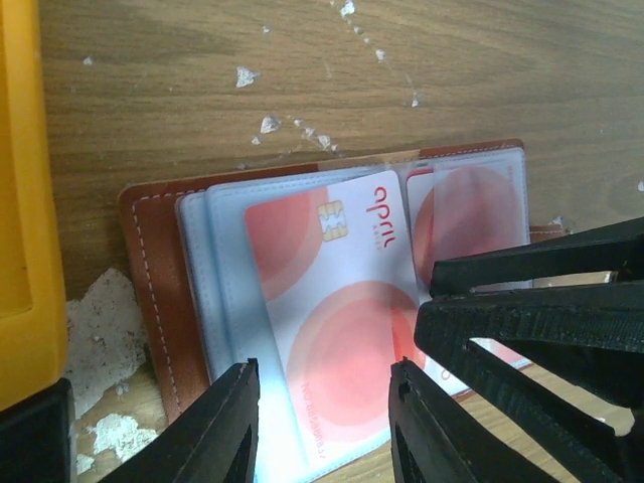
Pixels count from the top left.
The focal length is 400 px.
Q1. Can you tell how far the wooden table @ <403, 82> is from the camera? Use inches.
A1. 5.7

Q2. quick q: the red-and-white plastic credit card @ <332, 303> farther from cam than the yellow plastic bin @ <20, 201>?
A2. yes

Q3. Please report the distance between the lens and the spot at pixel <102, 18>. Use inches.
A3. 3.9

Q4. Depth to the flat reddish-brown leather card holder @ <152, 292>, please. Use inches.
A4. 4.2

Q5. If I'm looking through this camera, how far away is the spot at pixel <57, 148>? Use inches.
A5. 3.8

Q6. For this image, determine the depth of the spot at pixel <473, 50>. Use inches.
A6. 6.2

Q7. From where this photo was taken, how far away is the spot at pixel <347, 343>? Use inches.
A7. 5.0

Q8. Compute the depth of the spot at pixel <480, 389> in camera coordinates. Use inches.
A8. 4.4

